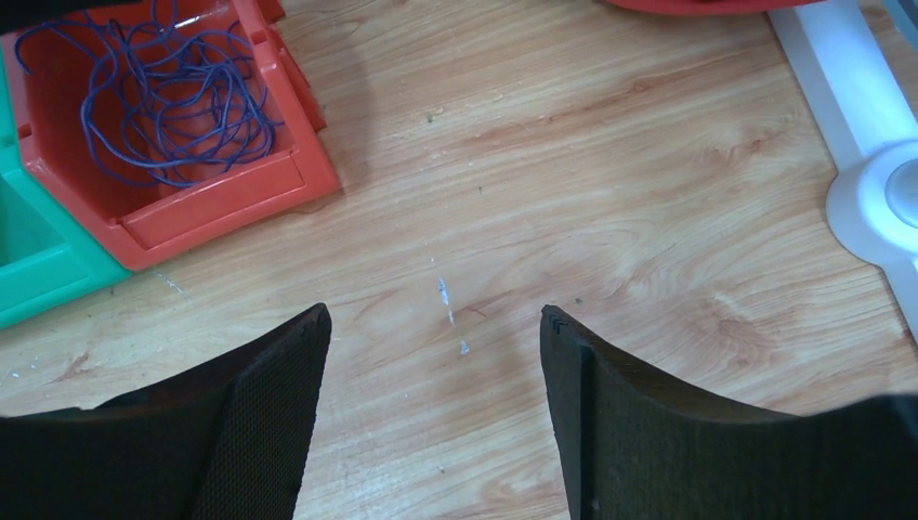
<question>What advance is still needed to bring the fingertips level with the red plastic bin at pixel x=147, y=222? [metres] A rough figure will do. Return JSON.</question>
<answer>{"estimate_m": 0.08}</answer>
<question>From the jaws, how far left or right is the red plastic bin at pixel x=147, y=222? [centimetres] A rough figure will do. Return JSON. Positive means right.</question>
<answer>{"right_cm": -15}</answer>
